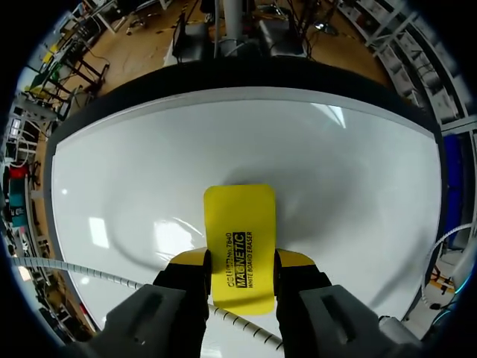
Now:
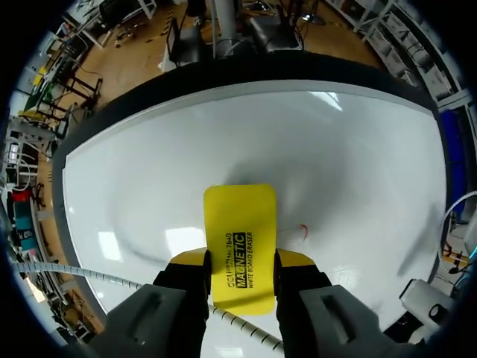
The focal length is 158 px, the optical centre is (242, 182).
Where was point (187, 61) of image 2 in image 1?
[189, 58]
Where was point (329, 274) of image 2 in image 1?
hidden
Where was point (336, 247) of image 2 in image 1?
hidden
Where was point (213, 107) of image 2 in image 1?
[171, 114]
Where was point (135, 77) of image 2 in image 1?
[140, 68]
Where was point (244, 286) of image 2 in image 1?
moved
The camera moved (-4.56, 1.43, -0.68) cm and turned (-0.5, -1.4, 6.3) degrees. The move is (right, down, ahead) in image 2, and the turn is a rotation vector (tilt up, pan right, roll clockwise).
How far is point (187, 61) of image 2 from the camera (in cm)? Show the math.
Match in image 1: (189, 58)
Lens distortion: too large to triangulate
Depth ≈ 59.0 cm
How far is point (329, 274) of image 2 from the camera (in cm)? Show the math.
Match in image 1: hidden, so can't triangulate
Depth ≈ 13.9 cm
